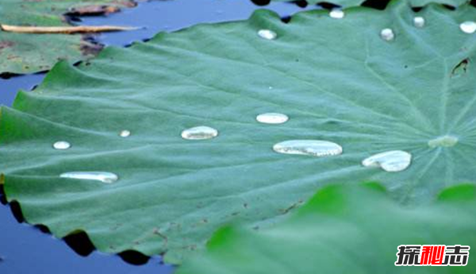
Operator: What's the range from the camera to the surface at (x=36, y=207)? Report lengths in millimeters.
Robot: 677 mm
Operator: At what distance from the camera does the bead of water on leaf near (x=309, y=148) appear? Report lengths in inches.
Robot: 27.8 in
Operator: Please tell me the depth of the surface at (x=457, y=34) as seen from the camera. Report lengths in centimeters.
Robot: 82.5 cm
